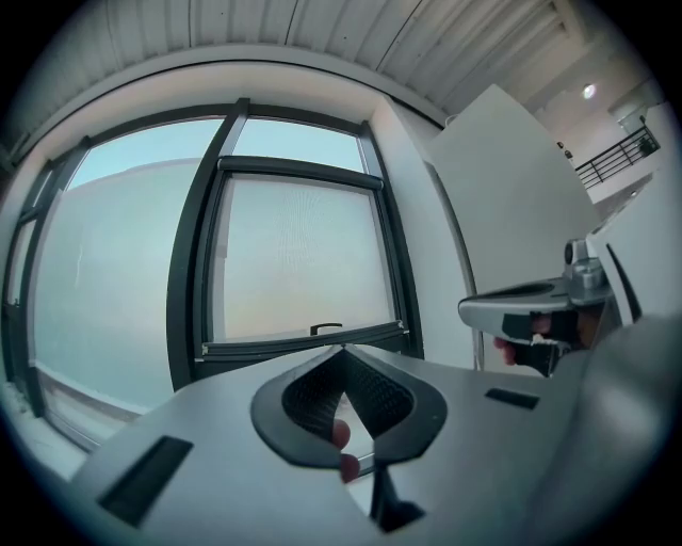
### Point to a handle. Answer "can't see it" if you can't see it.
(319,326)

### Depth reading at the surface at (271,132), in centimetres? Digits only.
82

